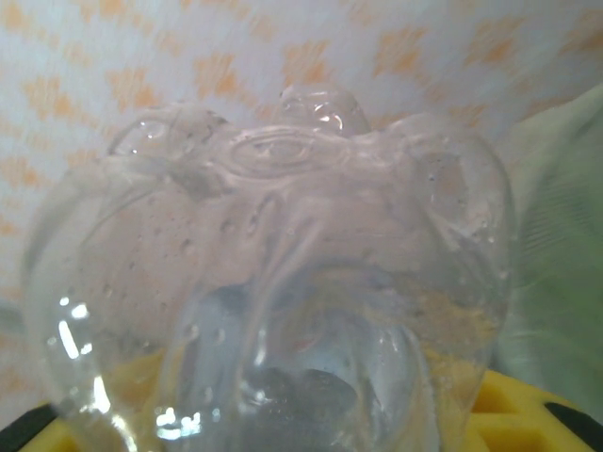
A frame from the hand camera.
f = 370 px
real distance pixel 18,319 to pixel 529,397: 96.4 centimetres
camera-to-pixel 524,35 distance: 35.7 centimetres
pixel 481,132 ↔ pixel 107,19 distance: 42.0 centimetres
